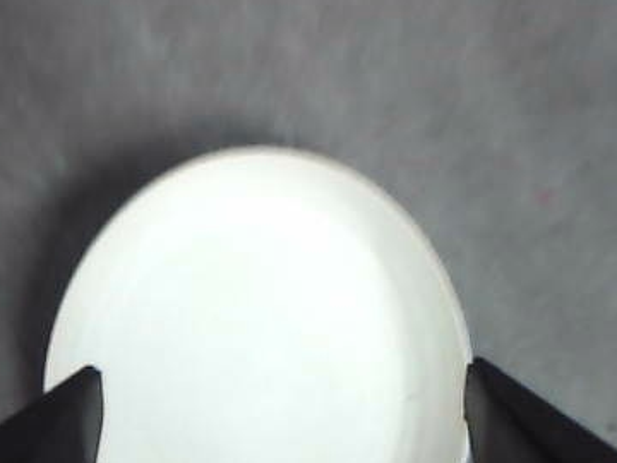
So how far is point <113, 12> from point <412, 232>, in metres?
About 0.175 m.
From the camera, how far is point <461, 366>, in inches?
About 15.0 in.
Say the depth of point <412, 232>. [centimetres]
About 37.7 cm.
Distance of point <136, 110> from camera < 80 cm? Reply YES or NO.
YES.
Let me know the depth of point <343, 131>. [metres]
About 0.400 m.
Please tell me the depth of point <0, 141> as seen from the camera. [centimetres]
About 32.8 cm.
